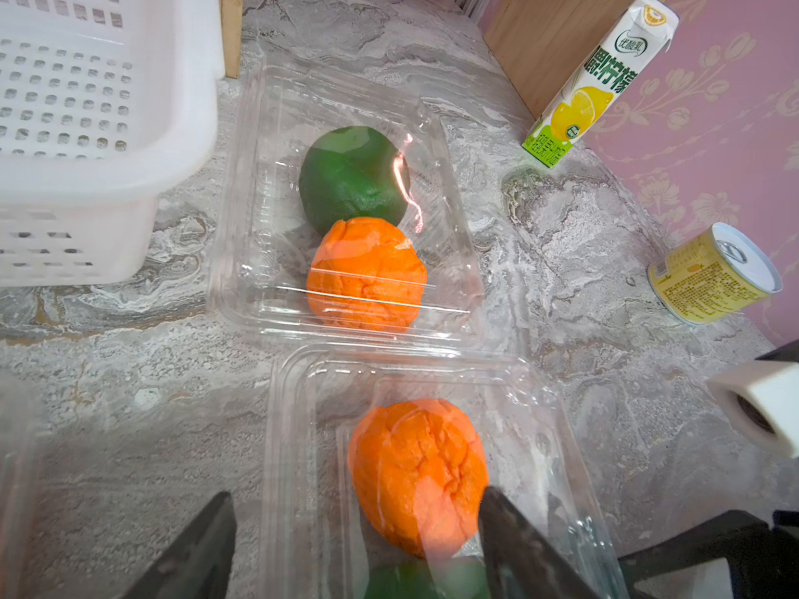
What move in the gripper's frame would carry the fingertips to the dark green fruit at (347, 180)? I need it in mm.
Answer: 7 left, 57 up, 154 forward
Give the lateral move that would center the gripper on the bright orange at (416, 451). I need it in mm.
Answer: 25 right
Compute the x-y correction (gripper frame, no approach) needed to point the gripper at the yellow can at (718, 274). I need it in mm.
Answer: 325 right, 30 down
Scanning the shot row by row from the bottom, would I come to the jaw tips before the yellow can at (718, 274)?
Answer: yes
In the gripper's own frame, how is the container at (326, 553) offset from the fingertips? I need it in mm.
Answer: 15 left, 81 down, 35 forward
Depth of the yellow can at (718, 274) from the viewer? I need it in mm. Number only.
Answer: 316
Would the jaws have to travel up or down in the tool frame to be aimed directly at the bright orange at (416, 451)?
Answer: down
